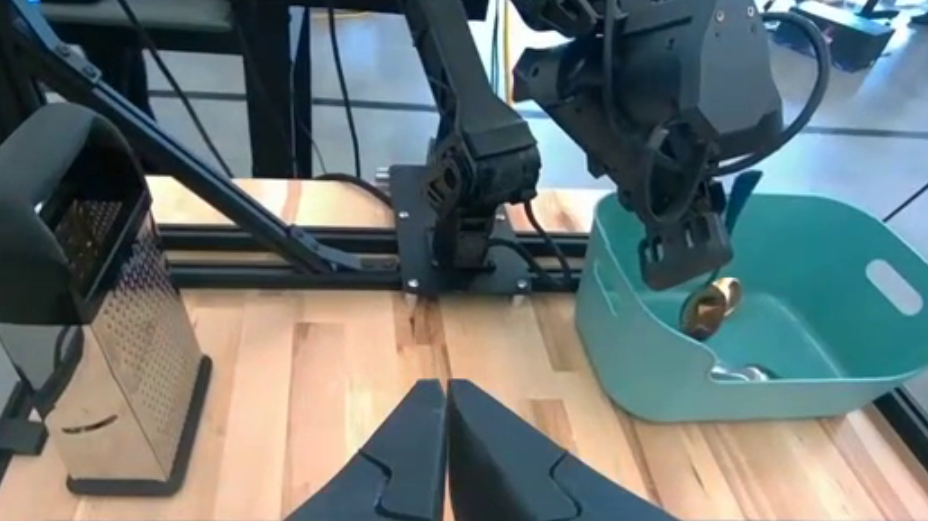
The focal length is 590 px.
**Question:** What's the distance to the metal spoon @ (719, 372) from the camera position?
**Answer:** 526 mm

